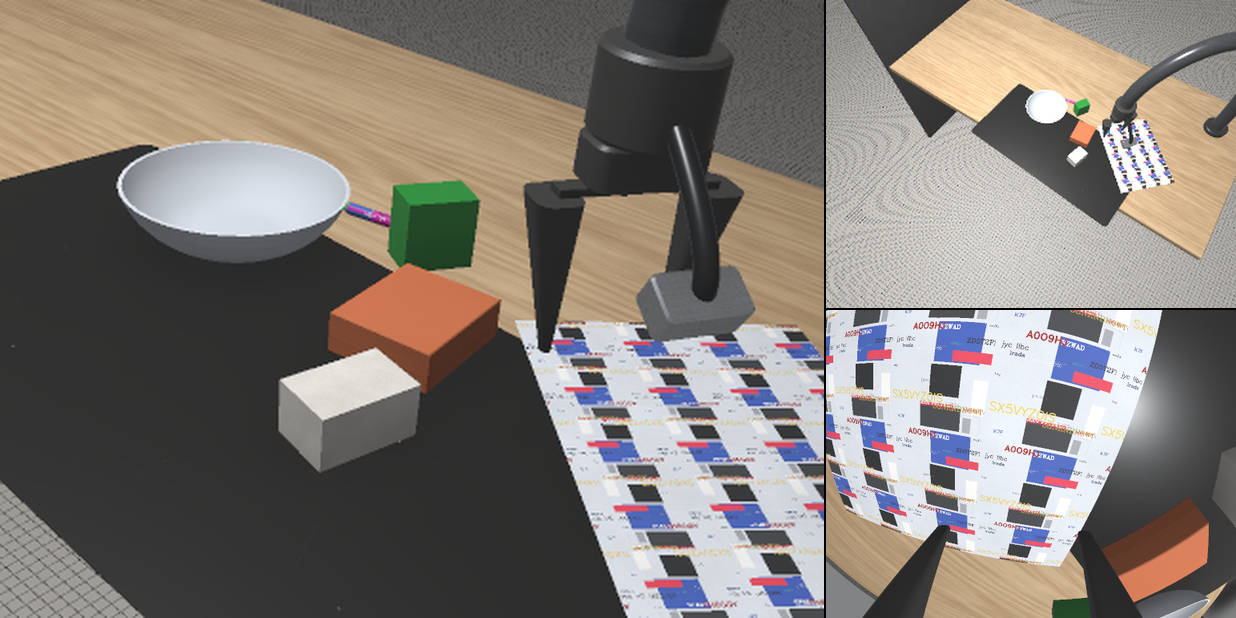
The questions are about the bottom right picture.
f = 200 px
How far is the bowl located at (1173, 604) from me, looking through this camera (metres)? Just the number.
0.155
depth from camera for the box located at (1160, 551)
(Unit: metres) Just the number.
0.103
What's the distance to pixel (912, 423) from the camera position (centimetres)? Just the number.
9.3
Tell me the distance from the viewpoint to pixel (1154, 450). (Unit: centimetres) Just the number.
9.8
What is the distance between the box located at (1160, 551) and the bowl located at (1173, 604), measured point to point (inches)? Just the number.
5.9
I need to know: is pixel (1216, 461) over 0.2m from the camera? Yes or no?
no
